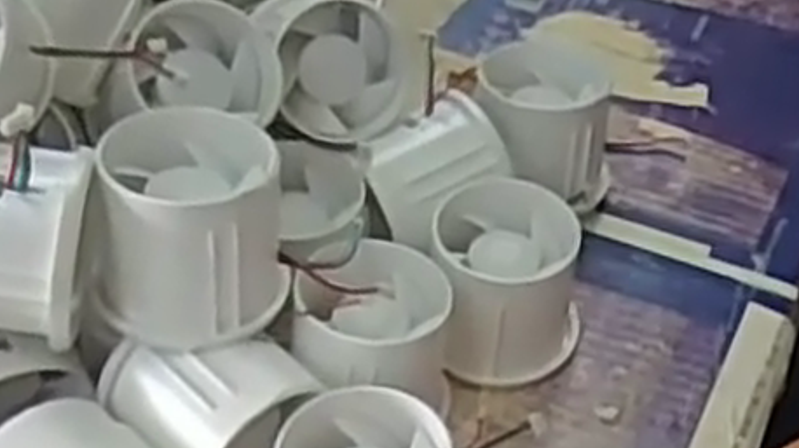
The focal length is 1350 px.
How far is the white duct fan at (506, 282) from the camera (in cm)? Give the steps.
Edges: (506, 176), (506, 387)
Physical size: about 7.4 cm
Size in the image = 387 - 176 = 211 px
Distance = focal length * physical size / size in the image = 1350 * 7.4 / 211 = 47.3 cm
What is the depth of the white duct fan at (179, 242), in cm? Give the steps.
Edges: (191, 106), (191, 350)
Physical size: about 7.3 cm
Size in the image = 350 - 106 = 244 px
Distance = focal length * physical size / size in the image = 1350 * 7.3 / 244 = 40.4 cm
